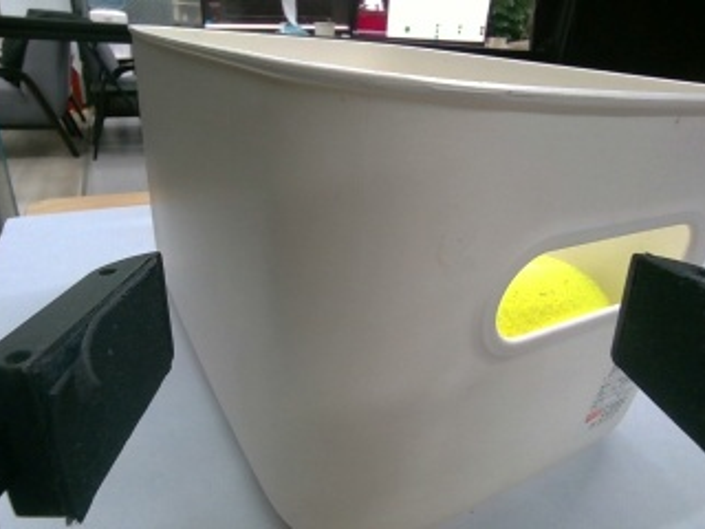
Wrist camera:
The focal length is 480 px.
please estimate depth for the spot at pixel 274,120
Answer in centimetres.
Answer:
Roughly 9.7 cm.
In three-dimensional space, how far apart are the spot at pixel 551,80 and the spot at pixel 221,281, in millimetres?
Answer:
Best guess: 197 mm.
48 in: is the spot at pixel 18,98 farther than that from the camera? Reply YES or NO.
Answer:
YES
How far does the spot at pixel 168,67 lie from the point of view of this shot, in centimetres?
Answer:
Approximately 16.9 cm.
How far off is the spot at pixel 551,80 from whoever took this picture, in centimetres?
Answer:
That's 24.6 cm.
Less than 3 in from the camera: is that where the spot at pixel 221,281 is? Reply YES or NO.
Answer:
NO
